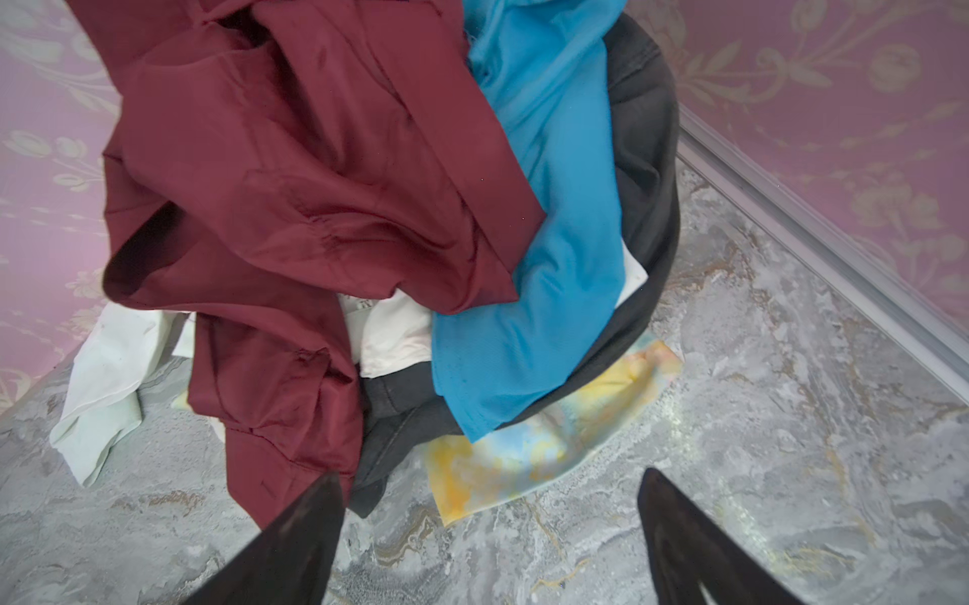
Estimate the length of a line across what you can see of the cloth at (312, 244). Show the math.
Physical size ≈ 26.2 cm
Endpoints: (105, 271), (543, 216)
Size in pixels = √((543 − 105)² + (271 − 216)²) = 441 px
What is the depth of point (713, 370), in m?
0.229
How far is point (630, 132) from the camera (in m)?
0.197
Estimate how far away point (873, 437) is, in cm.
19.8
